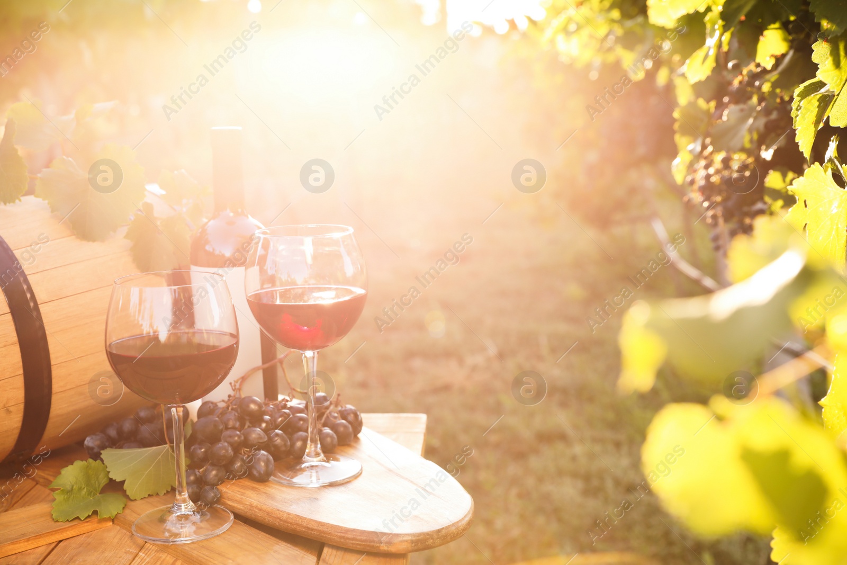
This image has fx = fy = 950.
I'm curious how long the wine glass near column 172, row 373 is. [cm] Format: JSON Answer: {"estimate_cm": 19.7}
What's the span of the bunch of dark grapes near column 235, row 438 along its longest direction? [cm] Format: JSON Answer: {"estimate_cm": 22.9}
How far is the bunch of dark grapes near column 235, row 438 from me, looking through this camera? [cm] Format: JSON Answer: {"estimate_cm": 76.3}
